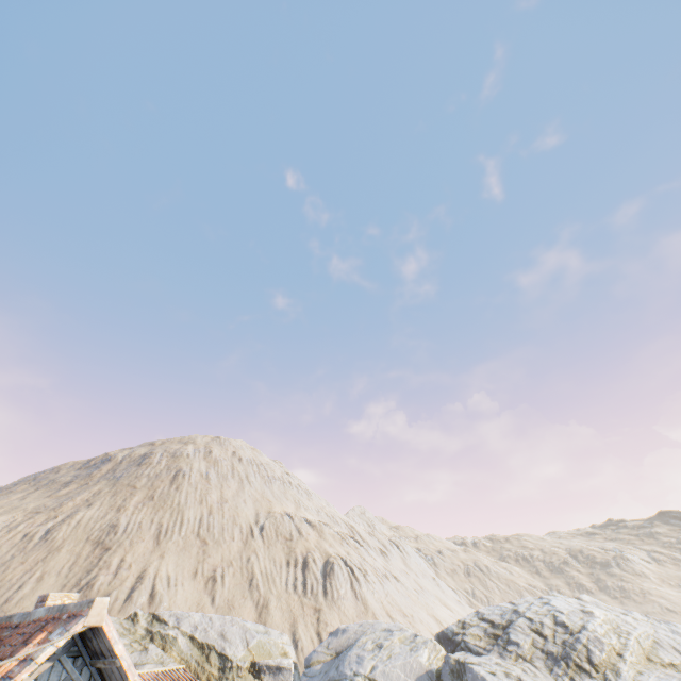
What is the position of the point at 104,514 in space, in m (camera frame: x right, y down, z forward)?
(-37.79, 27.89, 54.59)

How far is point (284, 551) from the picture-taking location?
5350cm

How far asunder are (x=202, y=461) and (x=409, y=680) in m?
68.0

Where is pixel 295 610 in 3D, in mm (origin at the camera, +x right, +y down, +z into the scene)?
(-5491, 32752, 41344)

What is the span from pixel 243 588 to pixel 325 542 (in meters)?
17.3

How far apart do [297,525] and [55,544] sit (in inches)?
1390

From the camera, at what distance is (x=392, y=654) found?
69.2ft

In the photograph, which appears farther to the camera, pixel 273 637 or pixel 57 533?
pixel 57 533

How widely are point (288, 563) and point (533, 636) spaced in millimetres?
37632

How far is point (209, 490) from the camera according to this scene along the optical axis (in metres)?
66.6

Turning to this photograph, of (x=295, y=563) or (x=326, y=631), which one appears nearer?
(x=326, y=631)

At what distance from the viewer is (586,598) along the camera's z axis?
28.0m

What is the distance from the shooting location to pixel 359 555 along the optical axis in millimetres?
57250

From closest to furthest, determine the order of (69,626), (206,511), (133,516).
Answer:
(69,626) → (133,516) → (206,511)

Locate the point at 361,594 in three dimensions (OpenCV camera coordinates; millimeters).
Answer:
(2790, 34121, 45781)

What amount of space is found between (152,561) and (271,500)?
95.7 feet

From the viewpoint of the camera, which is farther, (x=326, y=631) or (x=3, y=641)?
(x=326, y=631)

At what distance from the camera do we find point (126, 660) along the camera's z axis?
5047 mm

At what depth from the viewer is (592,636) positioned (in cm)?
2075

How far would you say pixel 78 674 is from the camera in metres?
5.16

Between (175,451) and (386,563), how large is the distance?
52.2m

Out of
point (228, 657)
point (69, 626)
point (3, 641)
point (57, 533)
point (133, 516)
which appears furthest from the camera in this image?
point (133, 516)

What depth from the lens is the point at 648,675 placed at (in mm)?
18344
